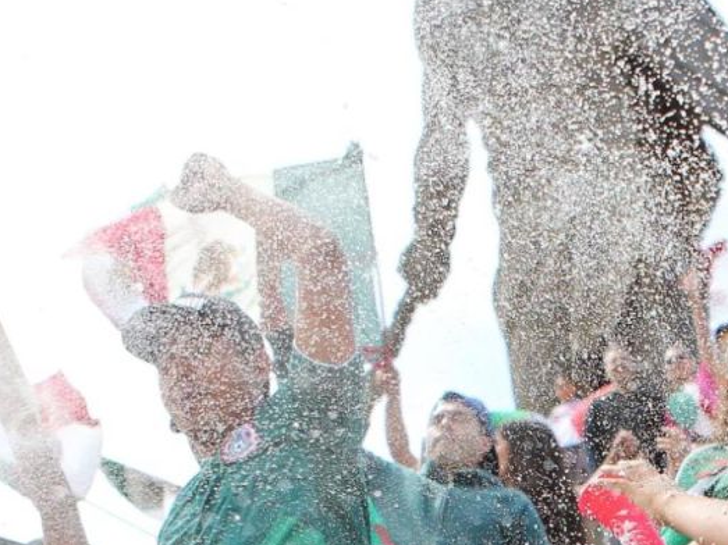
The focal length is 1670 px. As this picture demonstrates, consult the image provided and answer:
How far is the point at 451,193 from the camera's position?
7633 mm

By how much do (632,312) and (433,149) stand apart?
1.17 metres

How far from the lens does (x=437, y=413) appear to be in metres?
5.90

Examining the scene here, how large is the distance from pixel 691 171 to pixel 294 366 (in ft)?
13.1

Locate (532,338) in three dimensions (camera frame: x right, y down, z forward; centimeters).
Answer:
(80, 31, 791)

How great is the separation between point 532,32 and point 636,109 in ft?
1.94

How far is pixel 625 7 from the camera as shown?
24.6ft

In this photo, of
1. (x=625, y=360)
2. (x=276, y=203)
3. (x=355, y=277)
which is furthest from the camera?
(x=625, y=360)

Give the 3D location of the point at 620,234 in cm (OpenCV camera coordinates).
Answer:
(121, -18, 785)

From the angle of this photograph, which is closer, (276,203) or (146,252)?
(276,203)

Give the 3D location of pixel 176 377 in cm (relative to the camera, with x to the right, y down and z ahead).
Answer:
(-45, 25, 405)

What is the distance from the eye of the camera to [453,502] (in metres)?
5.33

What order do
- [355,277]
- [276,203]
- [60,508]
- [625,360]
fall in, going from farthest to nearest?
[625,360] > [355,277] > [60,508] > [276,203]

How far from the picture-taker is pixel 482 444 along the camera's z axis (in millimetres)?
5831

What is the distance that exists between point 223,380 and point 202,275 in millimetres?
2199

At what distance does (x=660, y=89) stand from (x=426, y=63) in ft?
3.46

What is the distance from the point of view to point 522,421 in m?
6.33

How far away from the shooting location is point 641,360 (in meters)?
7.28

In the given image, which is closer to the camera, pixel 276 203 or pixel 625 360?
pixel 276 203

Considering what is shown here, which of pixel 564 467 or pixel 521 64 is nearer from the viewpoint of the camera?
pixel 564 467

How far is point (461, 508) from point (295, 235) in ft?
5.68

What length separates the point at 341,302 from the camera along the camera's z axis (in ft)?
12.5

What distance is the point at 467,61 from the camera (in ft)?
25.1
